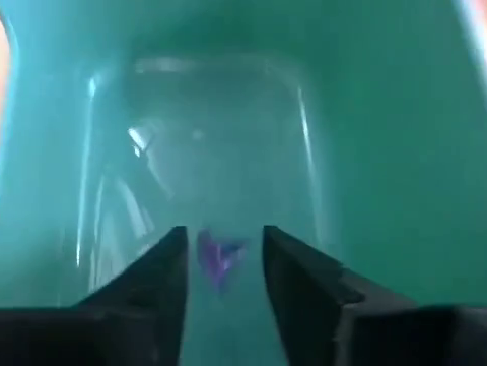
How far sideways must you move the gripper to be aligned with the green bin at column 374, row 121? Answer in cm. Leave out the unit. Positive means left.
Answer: -6.0
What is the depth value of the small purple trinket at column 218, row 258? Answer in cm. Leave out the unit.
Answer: 14.6
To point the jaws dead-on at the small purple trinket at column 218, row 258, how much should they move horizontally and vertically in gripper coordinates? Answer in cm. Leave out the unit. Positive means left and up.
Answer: (0.1, -2.7)
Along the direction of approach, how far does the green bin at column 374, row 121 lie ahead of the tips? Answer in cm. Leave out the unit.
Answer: 3.5
